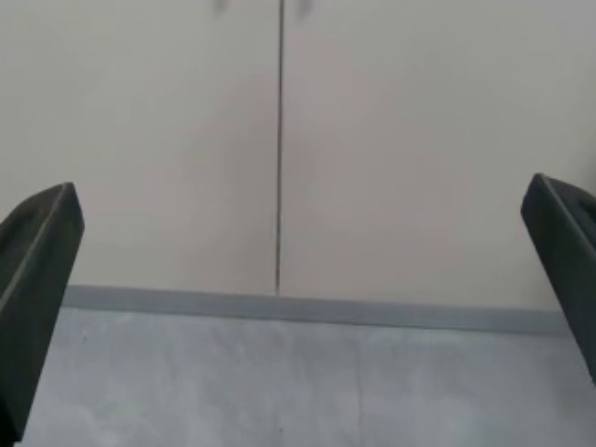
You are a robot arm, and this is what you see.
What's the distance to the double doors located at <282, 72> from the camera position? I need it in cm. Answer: approx. 65.2 cm
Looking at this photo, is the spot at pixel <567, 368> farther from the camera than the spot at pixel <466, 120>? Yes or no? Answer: yes
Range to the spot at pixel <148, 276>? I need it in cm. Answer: approx. 87.4 cm
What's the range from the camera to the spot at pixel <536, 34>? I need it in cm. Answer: approx. 61.7 cm
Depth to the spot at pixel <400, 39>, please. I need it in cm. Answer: approx. 62.6 cm
